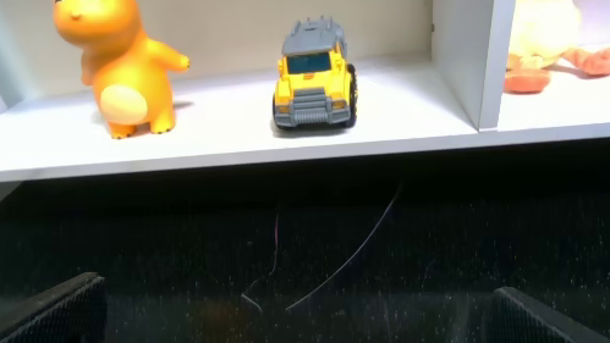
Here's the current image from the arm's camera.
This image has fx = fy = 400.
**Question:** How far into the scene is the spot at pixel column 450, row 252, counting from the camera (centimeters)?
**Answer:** 31.5 cm

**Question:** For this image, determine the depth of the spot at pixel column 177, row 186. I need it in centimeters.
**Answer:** 44.3 cm

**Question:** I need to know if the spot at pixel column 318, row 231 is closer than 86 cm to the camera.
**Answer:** Yep

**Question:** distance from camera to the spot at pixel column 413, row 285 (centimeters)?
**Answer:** 29.0 cm

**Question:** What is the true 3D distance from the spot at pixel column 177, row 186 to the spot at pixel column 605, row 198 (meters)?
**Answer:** 0.408 m

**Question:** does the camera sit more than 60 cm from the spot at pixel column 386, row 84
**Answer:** Nope

